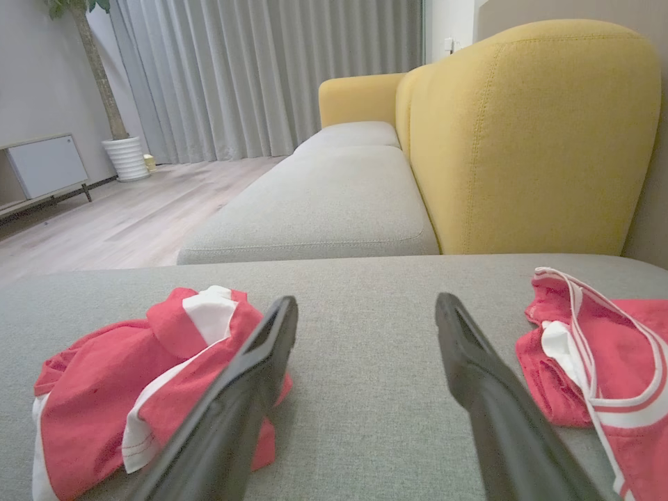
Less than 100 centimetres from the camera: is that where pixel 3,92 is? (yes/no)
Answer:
No
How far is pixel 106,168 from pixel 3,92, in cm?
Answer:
93.3 centimetres
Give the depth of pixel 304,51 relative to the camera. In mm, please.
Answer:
3514 millimetres
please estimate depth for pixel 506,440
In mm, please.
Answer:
58 millimetres
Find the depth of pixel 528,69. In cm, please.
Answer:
48.6 centimetres
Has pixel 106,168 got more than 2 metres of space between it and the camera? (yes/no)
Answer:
Yes
